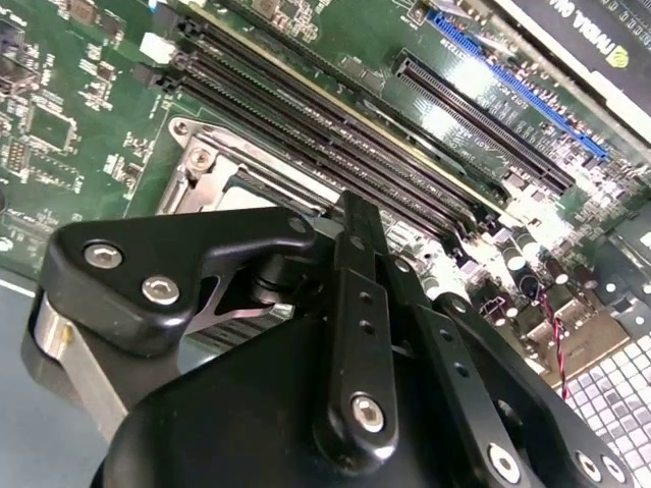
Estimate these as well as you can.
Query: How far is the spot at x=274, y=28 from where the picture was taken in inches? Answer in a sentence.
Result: The distance between the lens and the spot at x=274, y=28 is 5.5 inches.
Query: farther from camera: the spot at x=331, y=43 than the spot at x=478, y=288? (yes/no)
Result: No
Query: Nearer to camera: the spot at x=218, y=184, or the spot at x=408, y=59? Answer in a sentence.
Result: Measured from the camera, the closer of the spot at x=218, y=184 and the spot at x=408, y=59 is the spot at x=408, y=59.
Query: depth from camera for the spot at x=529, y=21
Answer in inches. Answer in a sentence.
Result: The spot at x=529, y=21 has a depth from the camera of 3.1 inches.
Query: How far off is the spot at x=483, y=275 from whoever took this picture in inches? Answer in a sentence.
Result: Along the camera's viewing axis, the spot at x=483, y=275 is 8.1 inches out.
